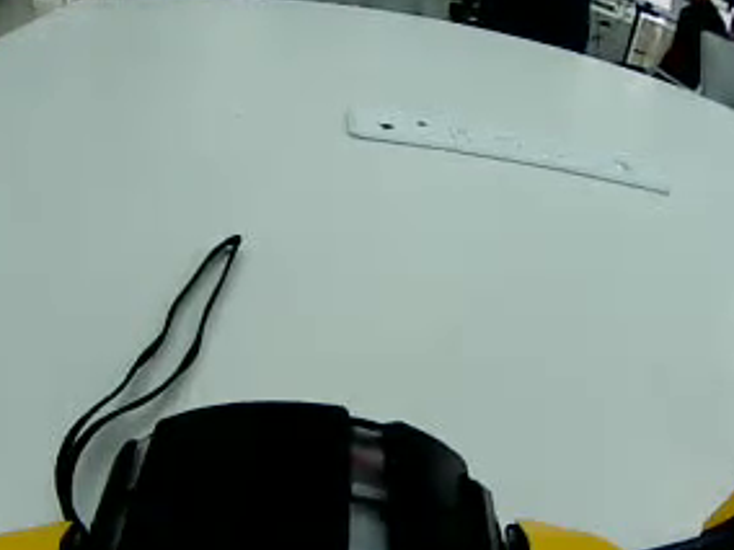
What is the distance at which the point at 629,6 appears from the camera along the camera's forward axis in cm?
303.2

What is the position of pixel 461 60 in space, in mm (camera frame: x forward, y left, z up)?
(682, -128, 283)

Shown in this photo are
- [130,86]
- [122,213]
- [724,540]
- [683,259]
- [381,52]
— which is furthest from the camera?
[381,52]

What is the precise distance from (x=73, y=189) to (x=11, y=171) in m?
0.056

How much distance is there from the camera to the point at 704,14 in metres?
2.434

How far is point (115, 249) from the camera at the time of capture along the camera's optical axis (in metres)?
0.246

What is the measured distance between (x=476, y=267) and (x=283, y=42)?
1.486 feet

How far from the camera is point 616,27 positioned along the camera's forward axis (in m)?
3.007

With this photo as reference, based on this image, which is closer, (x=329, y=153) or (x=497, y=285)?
(x=497, y=285)

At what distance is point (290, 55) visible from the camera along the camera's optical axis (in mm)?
566

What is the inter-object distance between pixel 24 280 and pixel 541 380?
236 mm

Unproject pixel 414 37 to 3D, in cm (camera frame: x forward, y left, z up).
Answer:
(75.8, -7.6, 35.1)

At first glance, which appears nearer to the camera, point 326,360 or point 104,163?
point 326,360

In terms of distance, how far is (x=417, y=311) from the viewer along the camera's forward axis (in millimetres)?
250

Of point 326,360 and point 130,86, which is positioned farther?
point 130,86

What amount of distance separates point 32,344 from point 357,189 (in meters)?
0.208

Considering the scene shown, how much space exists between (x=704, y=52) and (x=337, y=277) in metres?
1.394

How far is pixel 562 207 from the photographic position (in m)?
0.370

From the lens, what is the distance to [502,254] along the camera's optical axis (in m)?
0.304

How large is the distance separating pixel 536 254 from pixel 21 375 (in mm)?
270

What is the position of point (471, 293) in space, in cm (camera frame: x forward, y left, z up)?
(26.8, -5.2, -0.9)

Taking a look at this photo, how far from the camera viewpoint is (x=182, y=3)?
30.17 inches

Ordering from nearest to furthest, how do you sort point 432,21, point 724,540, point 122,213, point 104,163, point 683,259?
point 724,540 < point 122,213 < point 104,163 < point 683,259 < point 432,21
